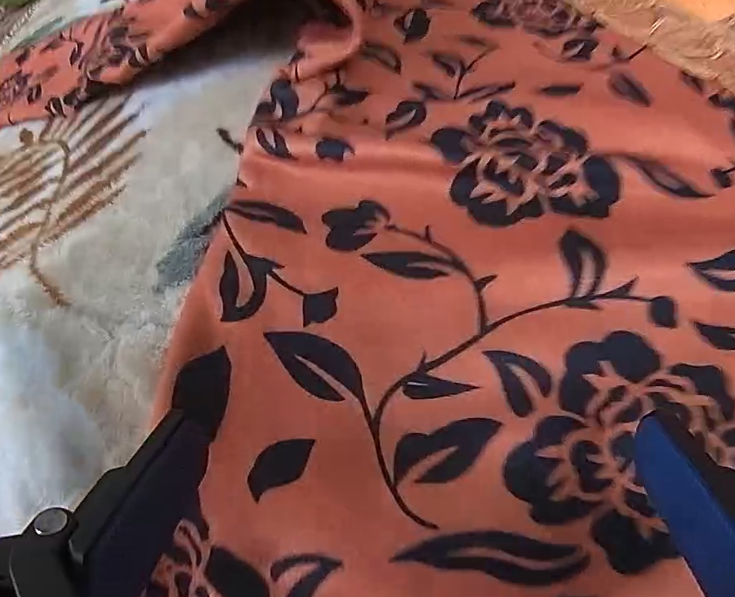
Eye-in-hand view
Prompt: Point to the fluffy cream leaf blanket, then give the depth in cm. If something is missing from the image, reply 'absent'.
Response: (37, 362), 16cm

Prompt: In three-dimensional space, how far apart are the spot at (717, 318) and the spot at (118, 311)? No need to be exact.
Response: About 21cm

